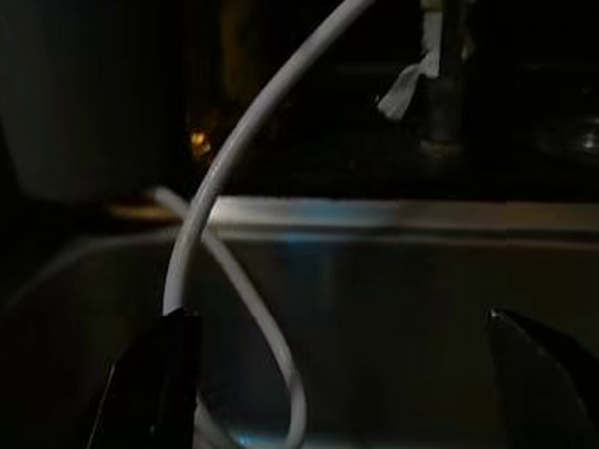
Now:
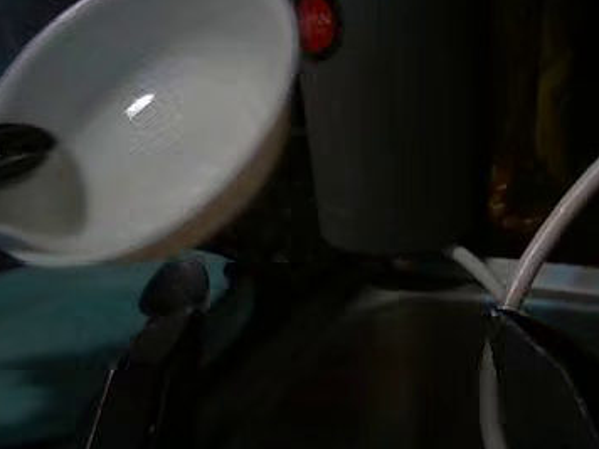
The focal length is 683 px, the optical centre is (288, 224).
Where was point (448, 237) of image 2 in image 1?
[150, 179]
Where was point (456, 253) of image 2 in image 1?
[159, 194]
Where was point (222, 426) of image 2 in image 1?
out of view
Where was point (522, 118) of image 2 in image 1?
[211, 56]
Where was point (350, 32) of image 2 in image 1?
out of view
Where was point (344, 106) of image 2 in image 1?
[18, 45]
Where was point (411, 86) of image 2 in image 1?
[89, 23]
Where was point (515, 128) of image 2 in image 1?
[205, 67]
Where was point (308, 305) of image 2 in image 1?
[0, 261]
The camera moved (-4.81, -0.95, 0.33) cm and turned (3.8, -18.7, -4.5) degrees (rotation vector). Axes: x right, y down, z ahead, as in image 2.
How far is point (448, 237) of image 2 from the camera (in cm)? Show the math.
Same point in image 1: (150, 179)
Lens distortion: small
Without the rotation = (150, 179) rotated by (-3.8, 18.7, 4.5) degrees = (377, 223)
Shift in x = 377 − 448 = -71 px
Pixels from centre = 377 − 288 = 89 px
Depth = (focal length × move right − pixels from centre × move ahead) ÷ shift = (683 × (-4.81) − 89 × 0.33) ÷ (-71) = (-3285.23 − 29.37) ÷ (-71) = -3314.6 ÷ (-71) = 46.7 cm
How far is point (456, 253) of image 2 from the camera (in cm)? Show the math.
Same point in image 1: (159, 194)
Lens distortion: small
Without the rotation = (159, 194) rotated by (-3.8, 18.7, 4.5) degrees = (385, 239)
Shift in x = 385 − 456 = -71 px
Pixels from centre = 385 − 288 = 97 px
Depth = (focal length × move right − pixels from centre × move ahead) ÷ shift = (683 × (-4.81) − 97 × 0.33) ÷ (-71) = (-3285.23 − 32.01) ÷ (-71) = -3317.24 ÷ (-71) = 46.7 cm
